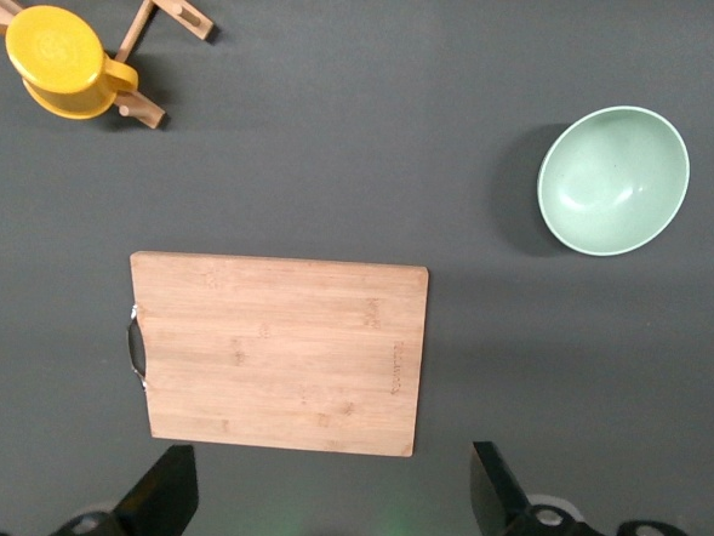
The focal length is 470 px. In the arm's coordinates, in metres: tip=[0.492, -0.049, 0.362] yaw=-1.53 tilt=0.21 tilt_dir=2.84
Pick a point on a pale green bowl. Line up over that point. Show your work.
Pale green bowl: pixel (612, 178)
Spot straight below the gripper: (378, 259)
Error right in the image: about 0.237 m
Error up in the image: about 0.084 m
Image right, in the arm's axes = (cos(yaw), sin(yaw)) = (cos(-1.53), sin(-1.53)) = (0.041, -0.999)
Image up, in the arm's axes = (-sin(yaw), cos(yaw)) = (0.999, 0.041)
Move = error right * image right + error up * image up = 0.237 * (0.041, -0.999) + 0.084 * (0.999, 0.041) = (0.094, -0.233) m
Goal = tip + move = (0.492, -0.049) + (0.094, -0.233) = (0.586, -0.282) m
Distance to move = sqrt(0.094^2 + (-0.233)^2) = 0.251 m
Lined up before the move (within 0.02 m)? 0.251 >= 0.02, so no
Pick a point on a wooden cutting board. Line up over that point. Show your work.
Wooden cutting board: pixel (276, 364)
Spot straight below the gripper: (378, 259)
Error right in the image: about -0.119 m
Error up in the image: about -0.122 m
Image right, in the arm's axes = (cos(yaw), sin(yaw)) = (cos(-1.53), sin(-1.53)) = (0.041, -0.999)
Image up, in the arm's axes = (-sin(yaw), cos(yaw)) = (0.999, 0.041)
Move = error right * image right + error up * image up = -0.119 * (0.041, -0.999) + (-0.122) * (0.999, 0.041) = (-0.127, 0.114) m
Goal = tip + move = (0.492, -0.049) + (-0.127, 0.114) = (0.365, 0.065) m
Distance to move = sqrt((-0.127)^2 + 0.114^2) = 0.171 m
Lined up before the move (within 0.02 m)? 0.171 >= 0.02, so no
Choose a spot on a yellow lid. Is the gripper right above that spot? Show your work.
Yellow lid: pixel (58, 46)
Spot straight below the gripper: (378, 259)
Error right in the image: about -0.252 m
Error up in the image: about 0.197 m
Image right, in the arm's axes = (cos(yaw), sin(yaw)) = (cos(-1.53), sin(-1.53)) = (0.041, -0.999)
Image up, in the arm's axes = (-sin(yaw), cos(yaw)) = (0.999, 0.041)
Move = error right * image right + error up * image up = -0.252 * (0.041, -0.999) + 0.197 * (0.999, 0.041) = (0.186, 0.260) m
Goal = tip + move = (0.492, -0.049) + (0.186, 0.260) = (0.678, 0.211) m
Distance to move = sqrt(0.186^2 + 0.260^2) = 0.320 m
Lined up (within 0.02 m)? 0.320 >= 0.02, so no
